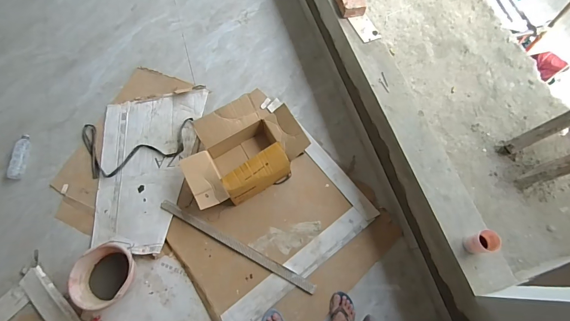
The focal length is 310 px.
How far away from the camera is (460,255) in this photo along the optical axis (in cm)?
103.5

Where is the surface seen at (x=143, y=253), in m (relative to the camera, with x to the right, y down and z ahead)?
(-0.633, 0.417, 1.371)

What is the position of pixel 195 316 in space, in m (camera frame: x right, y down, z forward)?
(-0.379, 0.662, 1.299)

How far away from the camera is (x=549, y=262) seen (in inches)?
42.92

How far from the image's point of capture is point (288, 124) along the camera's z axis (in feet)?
4.672

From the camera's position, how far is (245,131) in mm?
1565

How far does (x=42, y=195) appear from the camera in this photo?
151.2cm

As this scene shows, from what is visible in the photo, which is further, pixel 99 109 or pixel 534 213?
pixel 99 109

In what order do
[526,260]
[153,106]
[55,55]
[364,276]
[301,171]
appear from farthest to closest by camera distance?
[55,55] → [153,106] → [301,171] → [364,276] → [526,260]

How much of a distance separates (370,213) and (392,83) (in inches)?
23.18

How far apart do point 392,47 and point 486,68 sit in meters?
0.450

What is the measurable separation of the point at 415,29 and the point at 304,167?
35.02 inches

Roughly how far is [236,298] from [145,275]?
0.423m

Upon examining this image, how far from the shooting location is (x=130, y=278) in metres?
1.213

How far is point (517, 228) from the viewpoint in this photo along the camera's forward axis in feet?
3.780

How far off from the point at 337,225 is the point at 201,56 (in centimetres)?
123.6

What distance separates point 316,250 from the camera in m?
1.371

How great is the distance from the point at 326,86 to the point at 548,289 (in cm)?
133.6

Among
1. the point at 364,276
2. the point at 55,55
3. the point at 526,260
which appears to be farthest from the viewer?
the point at 55,55

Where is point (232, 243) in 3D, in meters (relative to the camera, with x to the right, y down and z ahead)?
(-0.237, 0.379, 1.394)

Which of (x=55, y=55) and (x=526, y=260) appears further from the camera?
(x=55, y=55)

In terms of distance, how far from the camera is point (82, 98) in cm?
174.0

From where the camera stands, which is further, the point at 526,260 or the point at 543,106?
the point at 543,106
